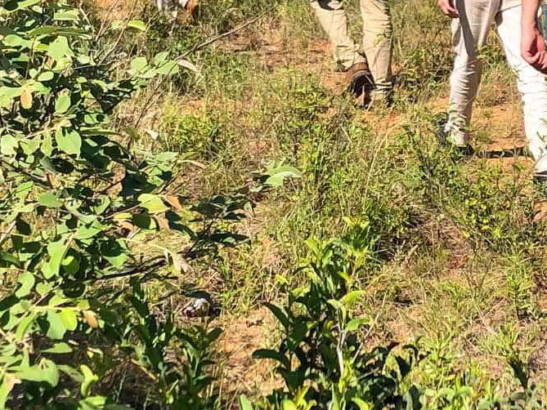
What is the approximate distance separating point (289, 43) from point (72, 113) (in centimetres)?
457

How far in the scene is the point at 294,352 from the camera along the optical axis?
2.50 m

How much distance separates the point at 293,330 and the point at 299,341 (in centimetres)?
3

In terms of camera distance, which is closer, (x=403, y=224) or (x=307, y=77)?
(x=403, y=224)

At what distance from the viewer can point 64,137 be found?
93.3 inches

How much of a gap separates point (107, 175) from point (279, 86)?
300 cm

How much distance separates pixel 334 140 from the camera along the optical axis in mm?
4924

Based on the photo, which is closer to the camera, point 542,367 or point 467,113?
point 542,367

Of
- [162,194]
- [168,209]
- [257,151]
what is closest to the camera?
[168,209]

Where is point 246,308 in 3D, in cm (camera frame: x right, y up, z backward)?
(-8, -34, -374)

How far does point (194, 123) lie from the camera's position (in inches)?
194

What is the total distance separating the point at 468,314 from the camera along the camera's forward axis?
11.7 ft

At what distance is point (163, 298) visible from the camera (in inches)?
143

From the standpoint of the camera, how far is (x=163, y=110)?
17.1 feet

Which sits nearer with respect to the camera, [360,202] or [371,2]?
[360,202]

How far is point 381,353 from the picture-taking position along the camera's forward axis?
8.96 feet

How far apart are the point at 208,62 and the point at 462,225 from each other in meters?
2.59

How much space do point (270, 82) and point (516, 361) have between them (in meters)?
3.43

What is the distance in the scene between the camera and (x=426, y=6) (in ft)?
22.5

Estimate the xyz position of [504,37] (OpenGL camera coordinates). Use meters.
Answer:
(0.98, 0.72, -4.66)

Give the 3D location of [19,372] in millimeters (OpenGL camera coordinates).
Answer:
(-411, -272, -1928)

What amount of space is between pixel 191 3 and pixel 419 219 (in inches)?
121

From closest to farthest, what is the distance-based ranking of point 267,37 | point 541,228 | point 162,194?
point 162,194, point 541,228, point 267,37
